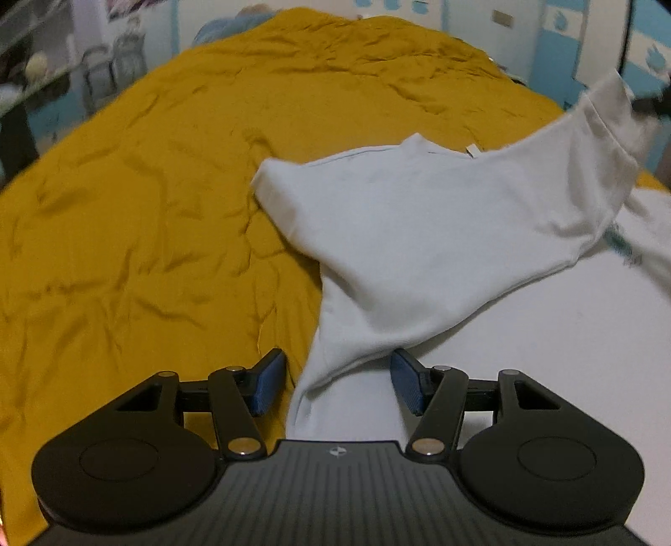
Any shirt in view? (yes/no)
yes
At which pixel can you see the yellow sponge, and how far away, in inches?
I can't find the yellow sponge in this picture.
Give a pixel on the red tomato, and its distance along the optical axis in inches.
I don't see the red tomato anywhere in the frame.
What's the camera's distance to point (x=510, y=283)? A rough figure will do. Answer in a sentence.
Its depth is about 7 inches.
